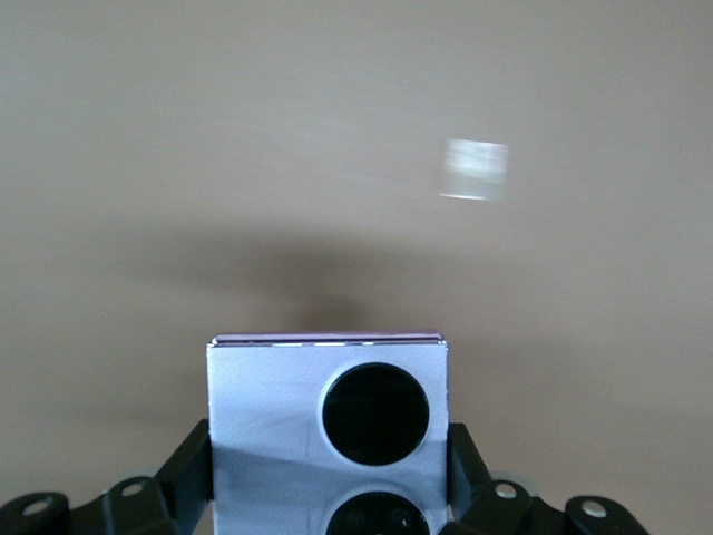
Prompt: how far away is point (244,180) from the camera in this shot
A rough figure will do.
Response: 0.22 m.

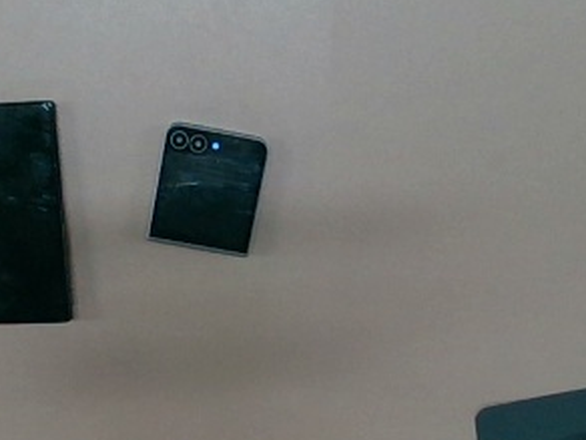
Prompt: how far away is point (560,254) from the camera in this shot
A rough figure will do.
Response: 0.59 m.

